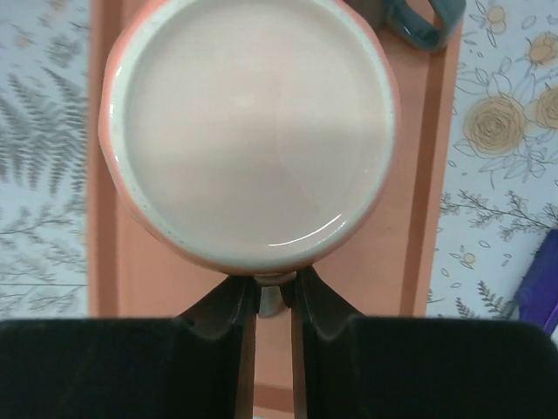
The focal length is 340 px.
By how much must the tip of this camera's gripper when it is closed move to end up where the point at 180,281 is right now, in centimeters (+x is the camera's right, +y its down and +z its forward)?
(-7.3, 3.2, 10.6)

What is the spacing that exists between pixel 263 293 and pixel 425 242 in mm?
133

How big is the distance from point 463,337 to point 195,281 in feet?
0.780

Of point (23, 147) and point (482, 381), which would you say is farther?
point (23, 147)

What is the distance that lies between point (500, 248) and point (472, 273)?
0.026 m

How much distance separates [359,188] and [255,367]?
207 millimetres

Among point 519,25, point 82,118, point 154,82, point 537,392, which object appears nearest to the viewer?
point 537,392

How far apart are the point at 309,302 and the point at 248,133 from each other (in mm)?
45

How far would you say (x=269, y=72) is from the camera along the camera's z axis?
0.082m

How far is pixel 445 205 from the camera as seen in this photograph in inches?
9.45

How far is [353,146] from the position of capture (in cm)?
9.0

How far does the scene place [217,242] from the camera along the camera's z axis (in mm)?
88

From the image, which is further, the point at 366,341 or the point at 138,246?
the point at 138,246

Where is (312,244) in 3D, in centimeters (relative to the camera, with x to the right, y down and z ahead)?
(0.9, 0.8, 9.3)

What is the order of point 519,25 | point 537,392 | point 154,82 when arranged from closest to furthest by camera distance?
point 537,392
point 154,82
point 519,25

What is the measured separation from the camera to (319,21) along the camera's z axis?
0.082m

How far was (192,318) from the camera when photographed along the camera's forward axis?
7.6cm

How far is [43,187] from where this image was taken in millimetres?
275

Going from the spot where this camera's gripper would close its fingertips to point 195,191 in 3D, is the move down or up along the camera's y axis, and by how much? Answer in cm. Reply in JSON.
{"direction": "up", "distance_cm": 2.5}

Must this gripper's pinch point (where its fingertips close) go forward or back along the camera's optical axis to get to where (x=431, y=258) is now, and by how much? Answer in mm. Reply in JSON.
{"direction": "forward", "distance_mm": 61}

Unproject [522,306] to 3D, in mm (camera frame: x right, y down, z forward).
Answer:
(161, 62, 224)

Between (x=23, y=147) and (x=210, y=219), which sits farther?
(x=23, y=147)

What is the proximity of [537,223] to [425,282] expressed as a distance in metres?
0.097

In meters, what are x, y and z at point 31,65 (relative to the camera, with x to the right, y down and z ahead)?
(-0.194, -0.115, 0.265)

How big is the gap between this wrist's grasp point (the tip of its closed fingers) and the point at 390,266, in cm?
11.5

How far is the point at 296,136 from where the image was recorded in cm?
8.6

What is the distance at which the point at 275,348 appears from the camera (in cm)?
25.2
